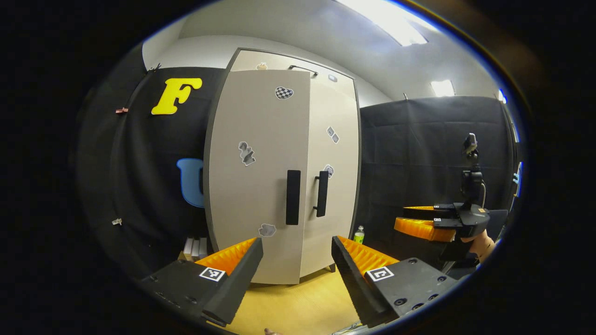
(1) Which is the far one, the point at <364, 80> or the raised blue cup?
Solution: can't see any raised blue cup
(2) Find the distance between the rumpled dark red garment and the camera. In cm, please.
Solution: not found
